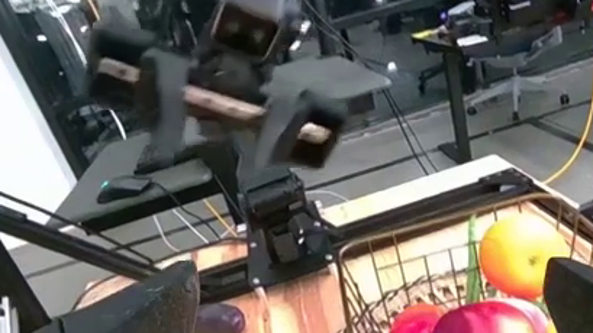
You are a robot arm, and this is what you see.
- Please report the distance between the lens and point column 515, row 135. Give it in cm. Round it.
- 288 cm
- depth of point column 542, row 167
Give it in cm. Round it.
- 242 cm
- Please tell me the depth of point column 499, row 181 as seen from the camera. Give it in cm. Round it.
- 71 cm
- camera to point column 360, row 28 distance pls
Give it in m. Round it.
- 3.60 m
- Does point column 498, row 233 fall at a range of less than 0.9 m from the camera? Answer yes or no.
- yes
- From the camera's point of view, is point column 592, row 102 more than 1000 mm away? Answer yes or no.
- yes
